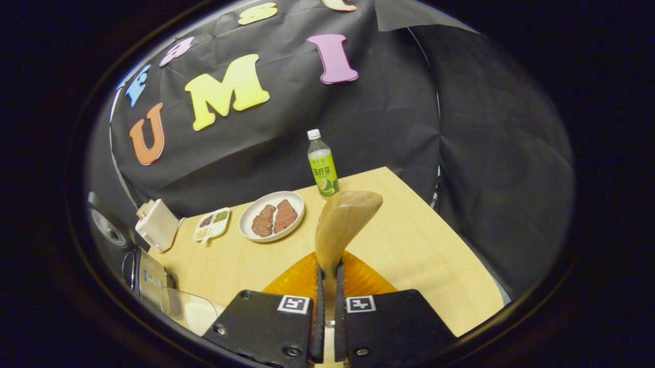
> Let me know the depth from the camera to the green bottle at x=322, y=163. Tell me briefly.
410 mm, roughly.
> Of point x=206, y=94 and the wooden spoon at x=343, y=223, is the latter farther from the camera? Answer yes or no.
No.
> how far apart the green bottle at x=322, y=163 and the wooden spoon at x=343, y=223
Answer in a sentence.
I get 332 mm.
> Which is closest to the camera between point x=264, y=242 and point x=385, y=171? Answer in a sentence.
It looks like point x=264, y=242 is nearer.
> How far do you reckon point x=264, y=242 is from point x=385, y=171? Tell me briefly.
About 445 mm apart.
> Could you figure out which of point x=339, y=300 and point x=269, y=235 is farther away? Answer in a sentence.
Point x=269, y=235 is deeper.
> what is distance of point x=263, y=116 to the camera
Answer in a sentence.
The camera is 552 mm from point x=263, y=116.
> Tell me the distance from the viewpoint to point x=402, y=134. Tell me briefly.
Roughly 688 mm from the viewpoint.
